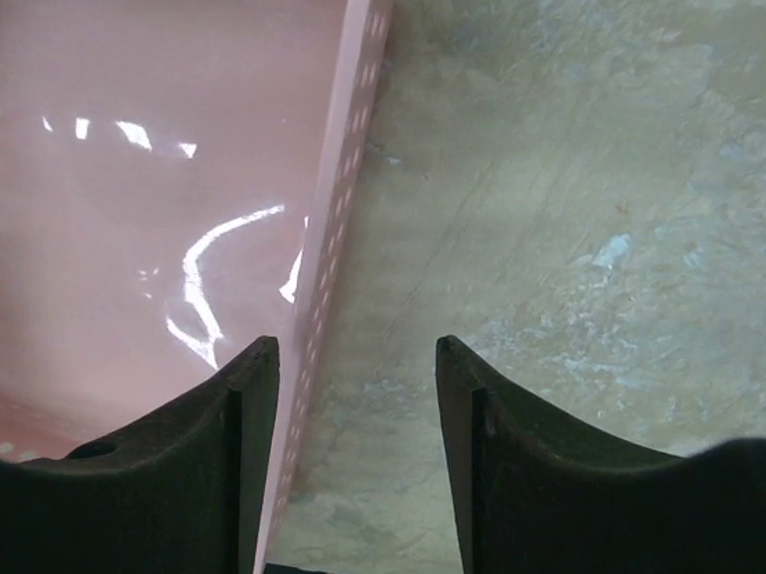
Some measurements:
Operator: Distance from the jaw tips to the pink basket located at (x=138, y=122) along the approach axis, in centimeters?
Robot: 12.3 centimeters
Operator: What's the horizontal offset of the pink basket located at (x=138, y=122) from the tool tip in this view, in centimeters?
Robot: left: 9.6 centimeters
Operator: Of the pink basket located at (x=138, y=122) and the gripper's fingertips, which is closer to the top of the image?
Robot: the pink basket located at (x=138, y=122)
